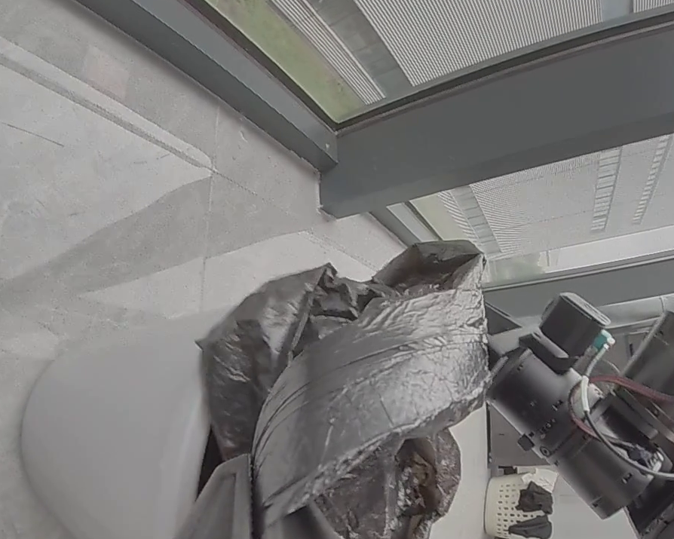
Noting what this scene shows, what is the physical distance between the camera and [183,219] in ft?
1.40

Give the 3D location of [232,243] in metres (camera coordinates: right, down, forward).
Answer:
(-0.135, -0.034, 0.496)

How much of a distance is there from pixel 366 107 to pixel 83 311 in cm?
57.7

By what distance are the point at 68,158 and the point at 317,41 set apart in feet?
1.30

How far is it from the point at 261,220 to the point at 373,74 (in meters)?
0.31

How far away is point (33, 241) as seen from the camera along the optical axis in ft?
0.87

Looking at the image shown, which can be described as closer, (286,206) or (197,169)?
(197,169)

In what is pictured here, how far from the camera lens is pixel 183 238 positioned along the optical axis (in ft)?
1.38

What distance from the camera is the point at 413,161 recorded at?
63.7 centimetres

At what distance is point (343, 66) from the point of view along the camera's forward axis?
1.921 ft

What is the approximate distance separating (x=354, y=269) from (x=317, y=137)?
0.940ft

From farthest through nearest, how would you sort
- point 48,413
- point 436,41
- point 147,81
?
point 436,41 → point 147,81 → point 48,413

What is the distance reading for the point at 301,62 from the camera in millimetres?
567

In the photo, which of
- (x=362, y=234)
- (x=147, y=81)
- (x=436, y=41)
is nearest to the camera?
(x=147, y=81)

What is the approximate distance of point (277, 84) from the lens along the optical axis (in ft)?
1.90

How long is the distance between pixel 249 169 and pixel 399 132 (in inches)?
10.93

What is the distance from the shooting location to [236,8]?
45.4 cm

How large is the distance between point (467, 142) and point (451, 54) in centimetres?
14.1

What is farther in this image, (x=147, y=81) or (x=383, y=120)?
(x=383, y=120)

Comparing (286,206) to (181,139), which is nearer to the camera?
(181,139)

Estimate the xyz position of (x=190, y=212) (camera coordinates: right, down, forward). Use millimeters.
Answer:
(-172, -68, 436)

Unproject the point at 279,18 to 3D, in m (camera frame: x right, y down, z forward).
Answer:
(-0.067, -0.349, 0.481)

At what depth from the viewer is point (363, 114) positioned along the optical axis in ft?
2.28
